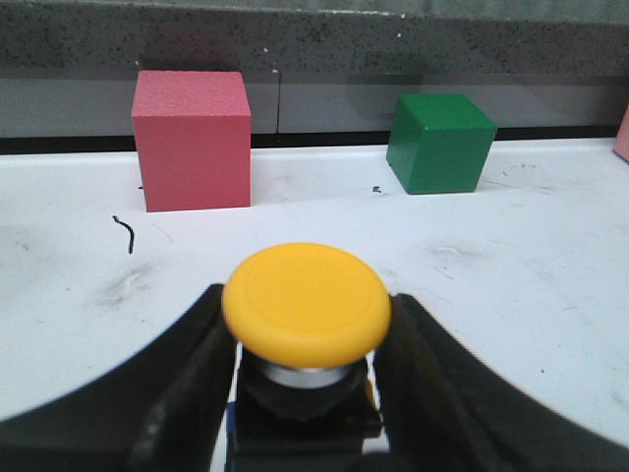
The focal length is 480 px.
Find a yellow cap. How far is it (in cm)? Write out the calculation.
Position in the image: (307, 305)
Edges: (223, 305), (389, 305)
Apparent span = 389 - 223 = 166 px
True span ≈ 3.6 cm
Depth = focal length · true span / apparent span = 480 · 3.6 / 166 = 10.4 cm
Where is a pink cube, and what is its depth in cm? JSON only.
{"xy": [191, 117], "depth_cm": 24.7}
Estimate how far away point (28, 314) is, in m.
0.212
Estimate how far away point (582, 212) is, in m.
0.318
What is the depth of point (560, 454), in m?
0.062
